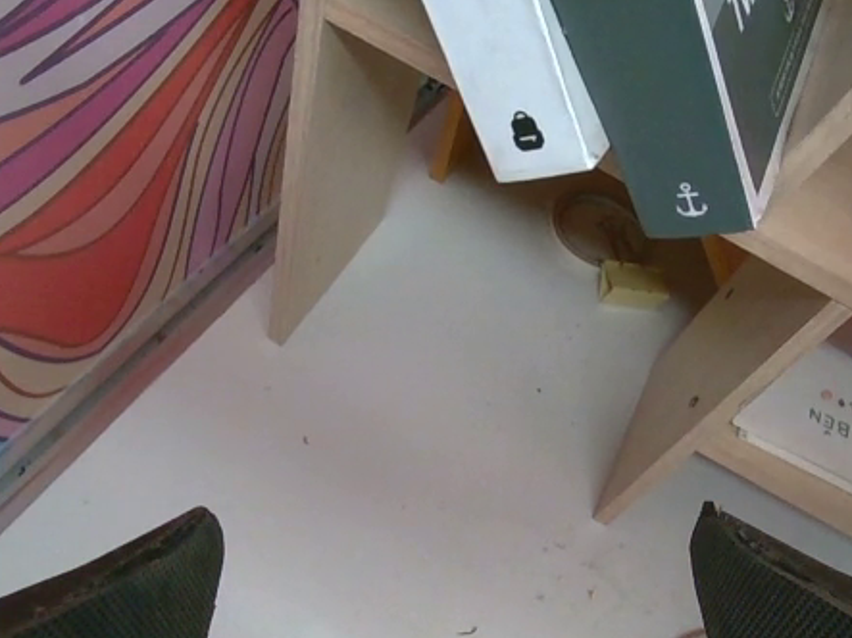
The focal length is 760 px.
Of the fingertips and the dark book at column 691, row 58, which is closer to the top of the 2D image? The dark book at column 691, row 58
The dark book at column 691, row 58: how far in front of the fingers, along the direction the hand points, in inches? Roughly 5.6 in
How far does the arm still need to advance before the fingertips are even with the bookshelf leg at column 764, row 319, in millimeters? Roughly 205 mm
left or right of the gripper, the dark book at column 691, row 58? Right
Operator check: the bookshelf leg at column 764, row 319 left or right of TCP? Right
